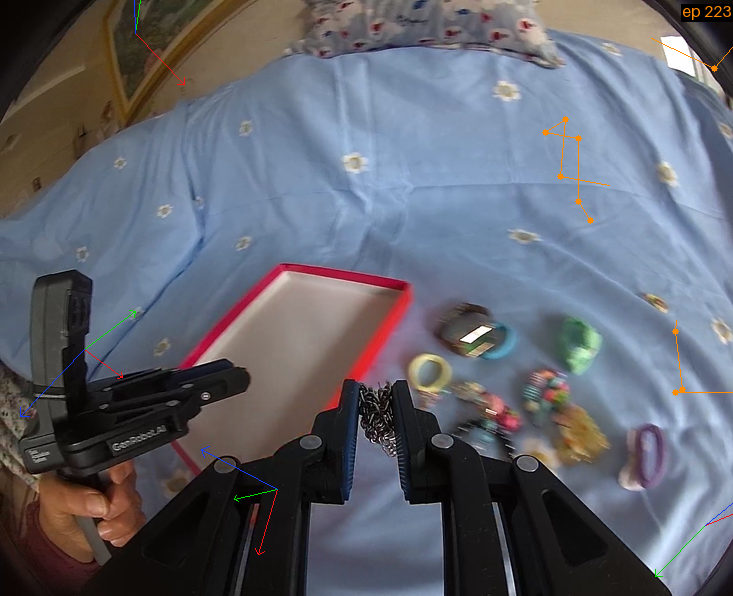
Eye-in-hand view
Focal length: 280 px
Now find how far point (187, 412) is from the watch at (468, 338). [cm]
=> It comes to 22.7 cm.
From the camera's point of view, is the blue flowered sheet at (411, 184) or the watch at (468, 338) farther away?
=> The blue flowered sheet is further away.
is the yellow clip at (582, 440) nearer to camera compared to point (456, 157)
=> Yes
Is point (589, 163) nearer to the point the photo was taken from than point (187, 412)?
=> No
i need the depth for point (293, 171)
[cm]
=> Close to 52.6 cm.
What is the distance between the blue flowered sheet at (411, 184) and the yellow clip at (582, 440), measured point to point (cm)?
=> Approximately 45.7 cm.
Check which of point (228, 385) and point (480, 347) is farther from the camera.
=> Point (480, 347).
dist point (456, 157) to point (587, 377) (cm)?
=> I'd say 40.4 cm.
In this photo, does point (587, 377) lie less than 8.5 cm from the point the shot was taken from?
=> No
